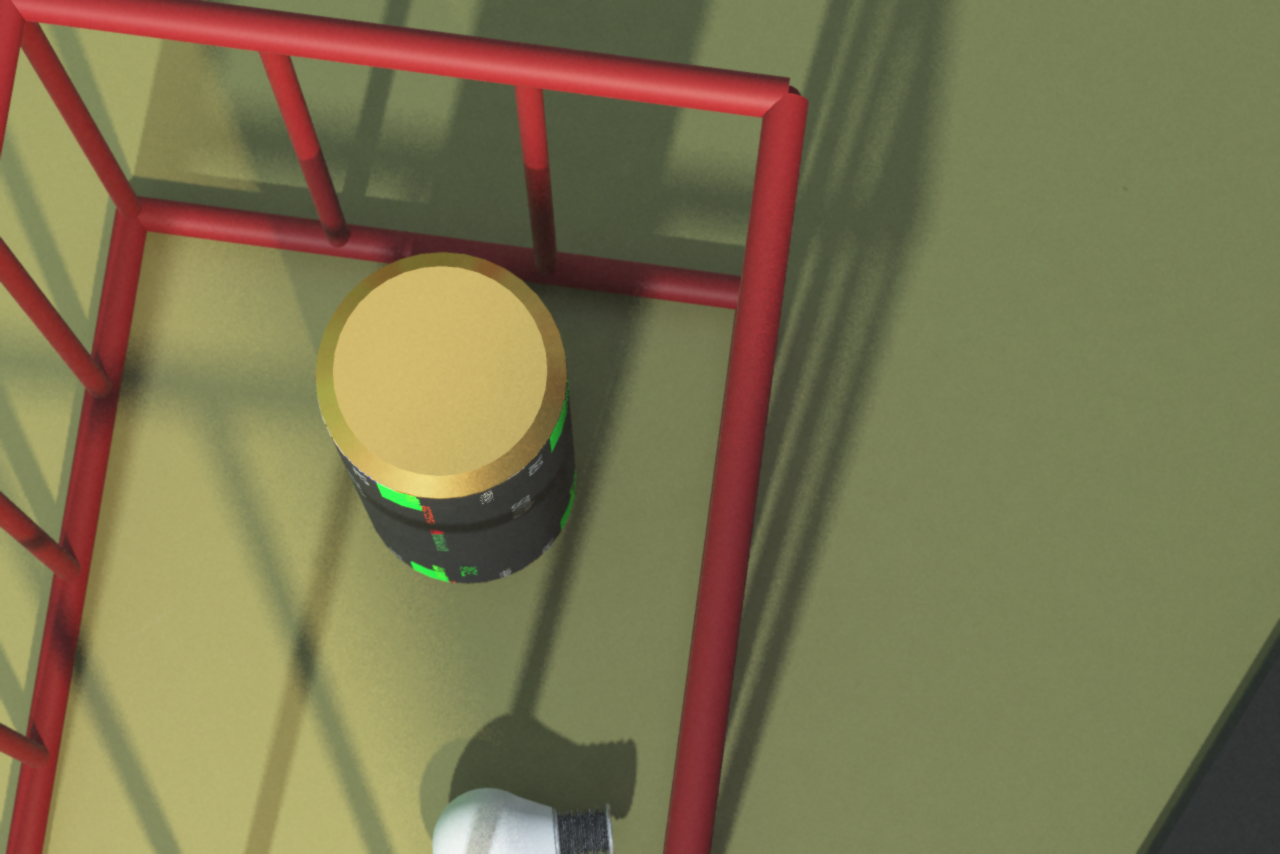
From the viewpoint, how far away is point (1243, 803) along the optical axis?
80.2 cm

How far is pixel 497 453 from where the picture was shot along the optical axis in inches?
27.23

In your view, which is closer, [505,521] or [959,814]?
[505,521]

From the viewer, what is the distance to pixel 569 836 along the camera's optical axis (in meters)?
0.793

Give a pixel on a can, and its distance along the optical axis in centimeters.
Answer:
[451,414], 69.3 centimeters

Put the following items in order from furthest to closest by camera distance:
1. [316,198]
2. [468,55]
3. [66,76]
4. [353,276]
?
[353,276] → [316,198] → [66,76] → [468,55]

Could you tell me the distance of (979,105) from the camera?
2.774 ft

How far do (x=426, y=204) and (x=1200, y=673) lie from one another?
22.7 centimetres

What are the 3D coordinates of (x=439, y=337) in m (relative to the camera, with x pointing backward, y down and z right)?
(-0.696, -0.019, -0.042)

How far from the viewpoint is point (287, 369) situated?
832 millimetres

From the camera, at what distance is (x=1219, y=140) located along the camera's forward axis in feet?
2.769

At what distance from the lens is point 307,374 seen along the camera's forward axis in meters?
0.832

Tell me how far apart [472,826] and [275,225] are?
0.160m

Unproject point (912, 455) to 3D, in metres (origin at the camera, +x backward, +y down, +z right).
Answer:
(-0.828, 0.007, 0.068)

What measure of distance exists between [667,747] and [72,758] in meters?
0.146

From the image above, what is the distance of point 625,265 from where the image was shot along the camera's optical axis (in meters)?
0.827

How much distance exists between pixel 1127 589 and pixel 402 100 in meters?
0.221

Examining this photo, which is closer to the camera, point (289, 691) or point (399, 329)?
point (399, 329)
